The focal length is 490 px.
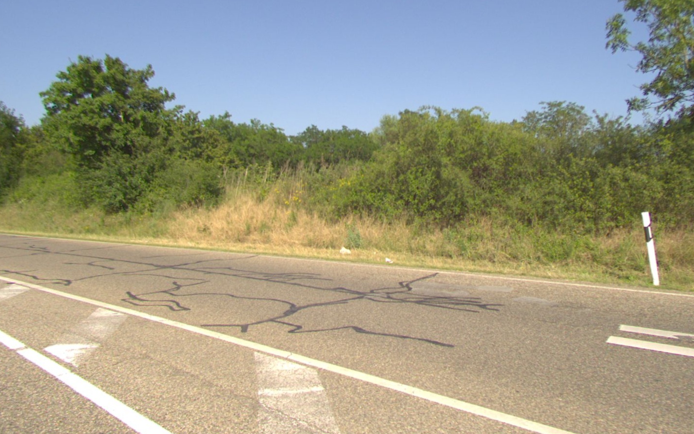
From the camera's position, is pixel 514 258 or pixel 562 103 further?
pixel 562 103

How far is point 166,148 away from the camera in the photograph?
24397 millimetres

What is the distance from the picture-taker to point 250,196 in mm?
19021

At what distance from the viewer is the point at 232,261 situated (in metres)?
11.5

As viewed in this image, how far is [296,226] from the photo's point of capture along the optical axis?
16252mm

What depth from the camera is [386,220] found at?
14563 mm

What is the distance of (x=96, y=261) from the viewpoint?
38.9ft

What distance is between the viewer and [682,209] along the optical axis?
10481 millimetres

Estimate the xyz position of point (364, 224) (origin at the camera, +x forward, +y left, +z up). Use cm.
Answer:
(1494, -56, -22)

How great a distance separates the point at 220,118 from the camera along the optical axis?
61.4m

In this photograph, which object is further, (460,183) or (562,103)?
(562,103)

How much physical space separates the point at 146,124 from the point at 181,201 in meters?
6.23

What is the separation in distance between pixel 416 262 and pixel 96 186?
1728 cm

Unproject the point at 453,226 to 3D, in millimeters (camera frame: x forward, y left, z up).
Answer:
(13388, -2944, -251)

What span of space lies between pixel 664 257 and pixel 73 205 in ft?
86.0

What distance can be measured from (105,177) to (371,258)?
16.1m

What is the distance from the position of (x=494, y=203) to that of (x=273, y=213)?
26.7 ft

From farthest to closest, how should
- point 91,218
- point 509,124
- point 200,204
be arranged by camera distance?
point 91,218
point 200,204
point 509,124

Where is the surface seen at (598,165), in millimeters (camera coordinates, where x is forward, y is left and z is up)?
(10554, -5573, 1122)

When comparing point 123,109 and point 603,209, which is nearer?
point 603,209

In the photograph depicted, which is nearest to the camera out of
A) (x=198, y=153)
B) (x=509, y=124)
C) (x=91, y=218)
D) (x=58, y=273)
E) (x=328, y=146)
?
(x=58, y=273)

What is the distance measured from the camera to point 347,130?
53.5 m

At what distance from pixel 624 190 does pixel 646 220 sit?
1.90 m
